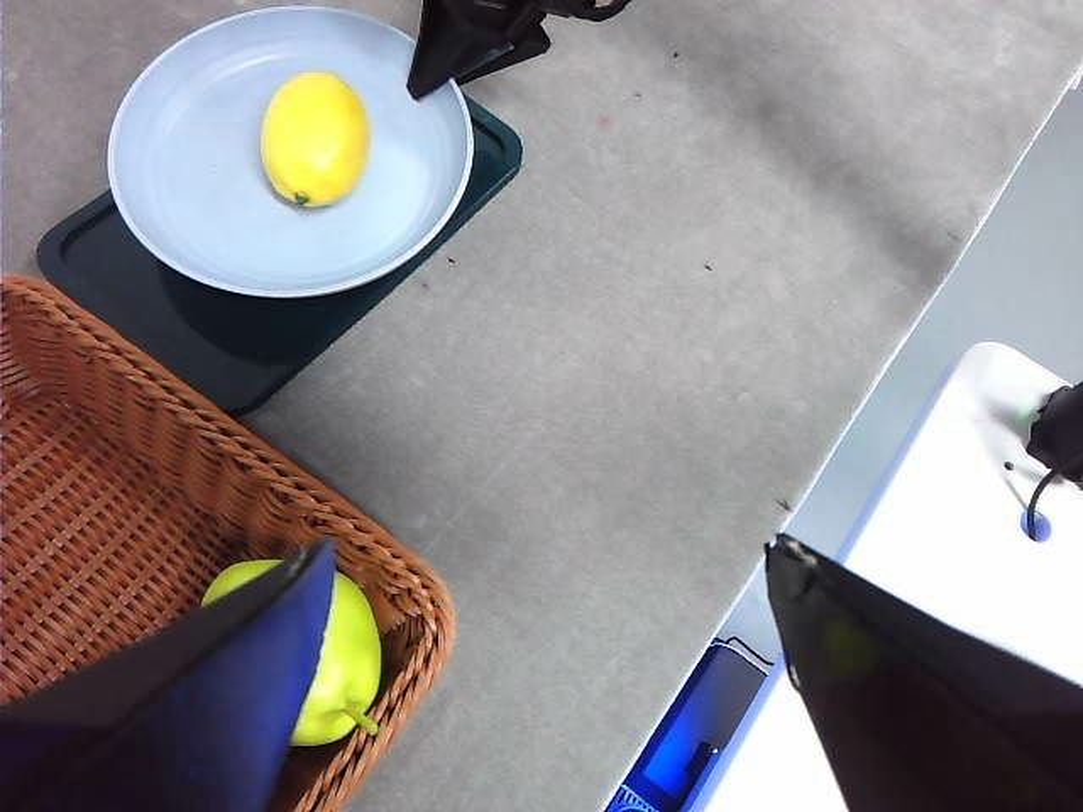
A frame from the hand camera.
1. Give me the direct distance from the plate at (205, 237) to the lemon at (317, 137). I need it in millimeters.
It comes to 88 mm.
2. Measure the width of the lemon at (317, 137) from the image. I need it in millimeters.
roughly 61 mm
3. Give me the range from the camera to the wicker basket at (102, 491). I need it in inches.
15.1 in from the camera.
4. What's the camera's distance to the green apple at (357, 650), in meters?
It's about 0.308 m away.
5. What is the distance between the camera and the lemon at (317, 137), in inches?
Approximately 17.0 in.
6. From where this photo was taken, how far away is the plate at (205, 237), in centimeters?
About 44.6 cm.
